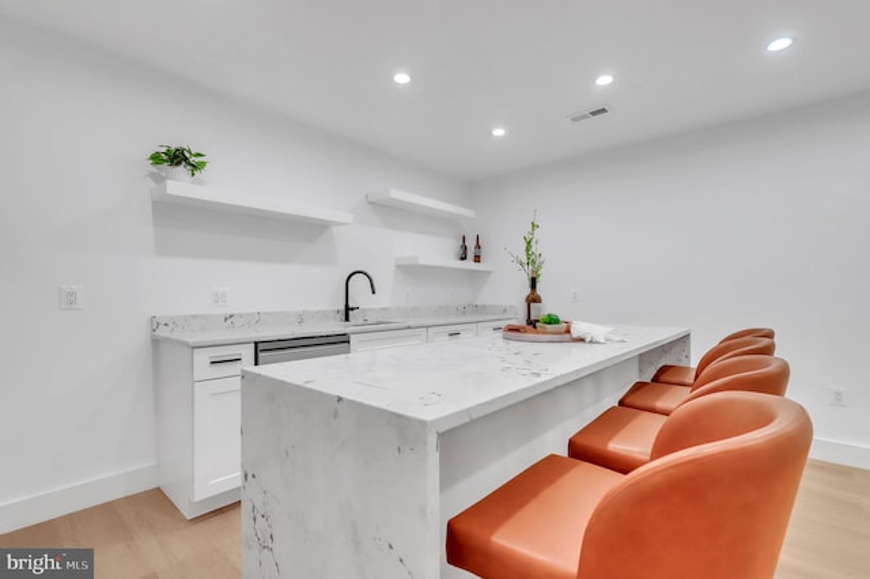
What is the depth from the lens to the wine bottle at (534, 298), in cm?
210.4
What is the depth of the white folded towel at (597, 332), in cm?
182.3
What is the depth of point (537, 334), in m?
1.930
